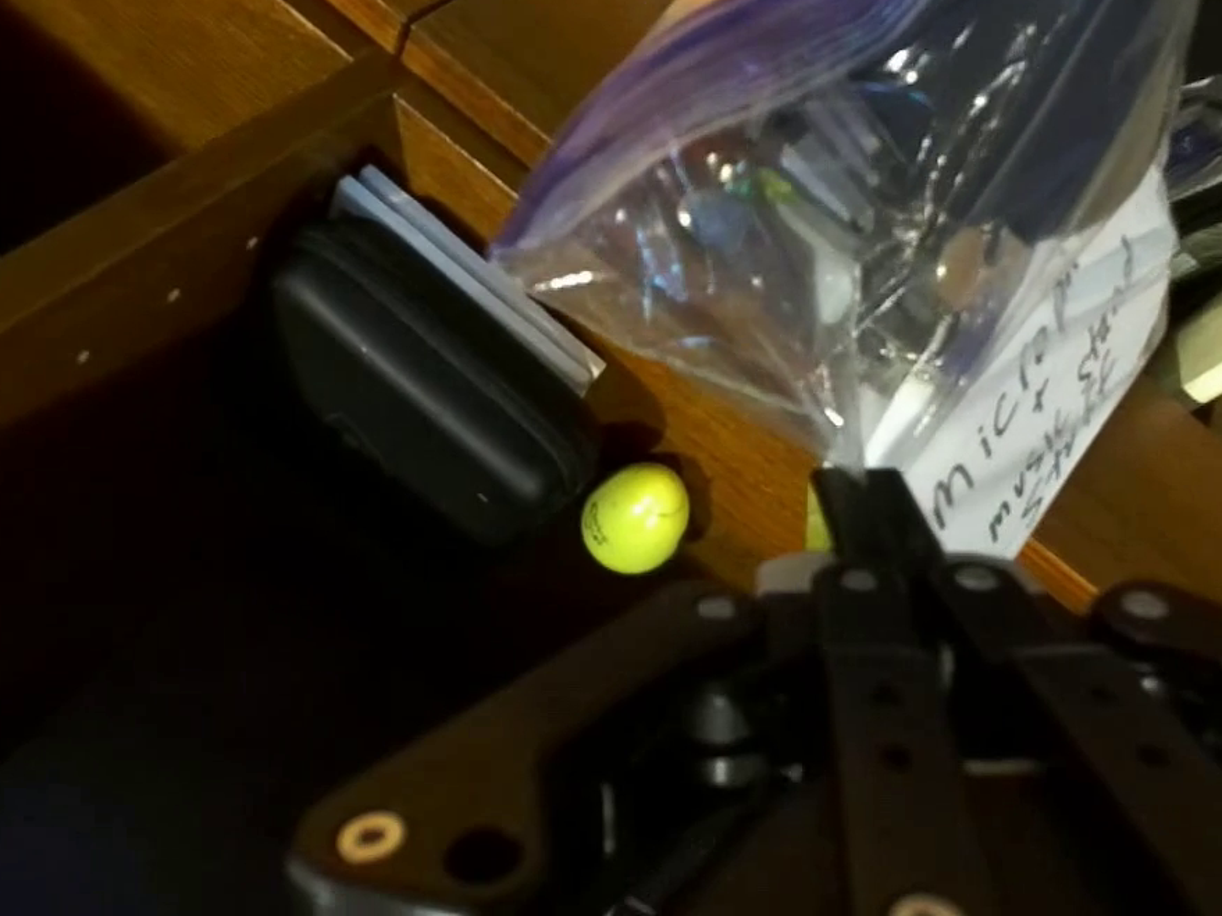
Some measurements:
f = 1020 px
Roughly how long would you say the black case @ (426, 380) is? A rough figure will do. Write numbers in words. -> Five inches.
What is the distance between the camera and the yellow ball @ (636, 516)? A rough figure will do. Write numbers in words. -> Fourteen inches.
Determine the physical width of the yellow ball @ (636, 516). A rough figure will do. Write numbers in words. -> Two inches.
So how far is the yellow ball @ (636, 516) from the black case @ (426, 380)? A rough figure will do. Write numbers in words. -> Four inches.
